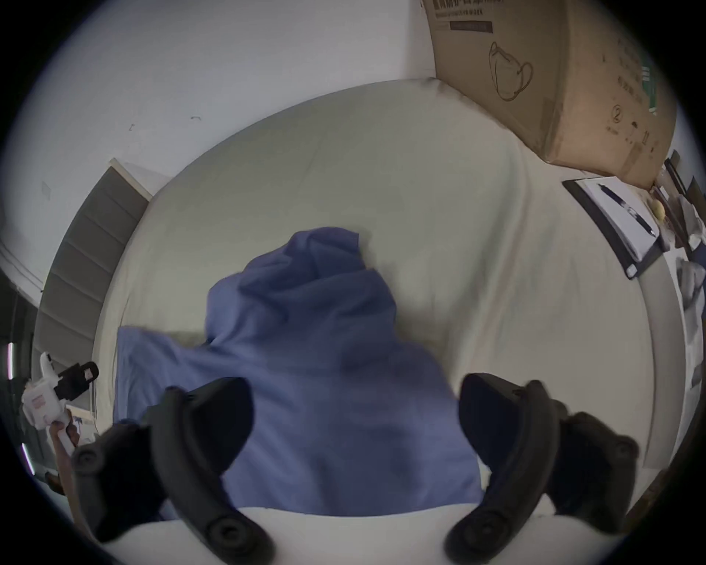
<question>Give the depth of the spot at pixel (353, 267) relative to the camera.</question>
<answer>Approx. 18.2 cm</answer>
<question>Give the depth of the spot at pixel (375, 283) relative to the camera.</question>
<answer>Approx. 17.2 cm</answer>
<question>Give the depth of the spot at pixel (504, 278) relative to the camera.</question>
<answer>Approx. 15.0 cm</answer>
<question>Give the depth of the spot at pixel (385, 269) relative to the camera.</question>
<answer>Approx. 18.1 cm</answer>
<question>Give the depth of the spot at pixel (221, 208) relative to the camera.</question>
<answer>Approx. 30.9 cm</answer>
